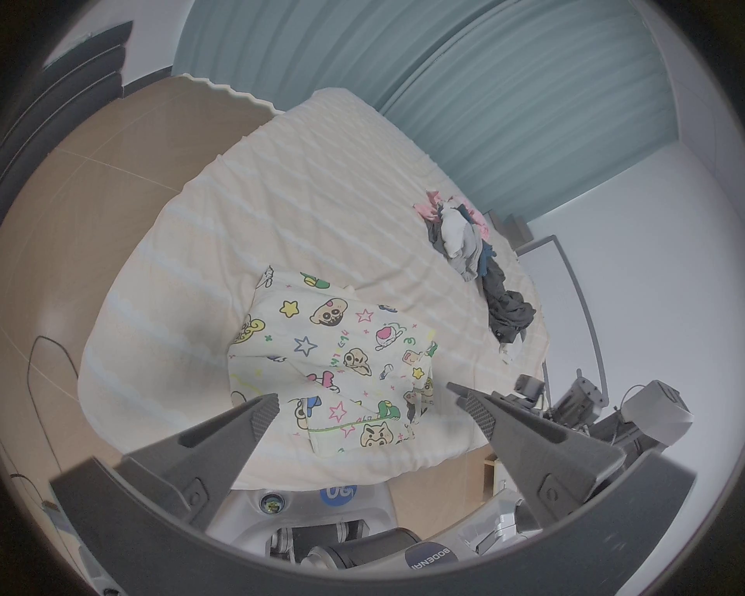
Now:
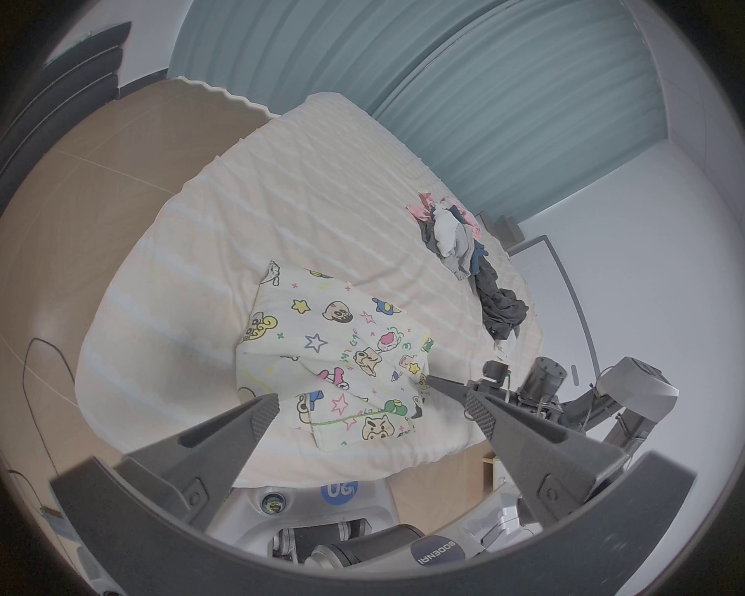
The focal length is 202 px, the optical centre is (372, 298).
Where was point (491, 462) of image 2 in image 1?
[493, 464]
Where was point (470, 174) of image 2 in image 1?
[479, 172]
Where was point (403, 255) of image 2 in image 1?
[409, 256]
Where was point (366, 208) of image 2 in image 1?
[371, 208]
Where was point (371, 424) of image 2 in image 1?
[370, 431]
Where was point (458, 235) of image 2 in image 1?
[466, 235]
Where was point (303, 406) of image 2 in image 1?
[300, 412]
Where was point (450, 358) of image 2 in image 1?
[454, 362]
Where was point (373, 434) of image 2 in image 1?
[371, 441]
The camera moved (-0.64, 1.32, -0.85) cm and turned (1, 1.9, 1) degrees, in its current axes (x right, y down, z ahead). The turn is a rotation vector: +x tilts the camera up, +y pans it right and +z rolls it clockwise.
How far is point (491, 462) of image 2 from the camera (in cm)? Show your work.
Match in image 1: (493, 464)
Lens distortion: too large to triangulate
Depth by eye: about 105.8 cm
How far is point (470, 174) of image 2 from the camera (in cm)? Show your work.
Match in image 1: (479, 172)
Lens distortion: too large to triangulate
Depth by eye: about 142.0 cm
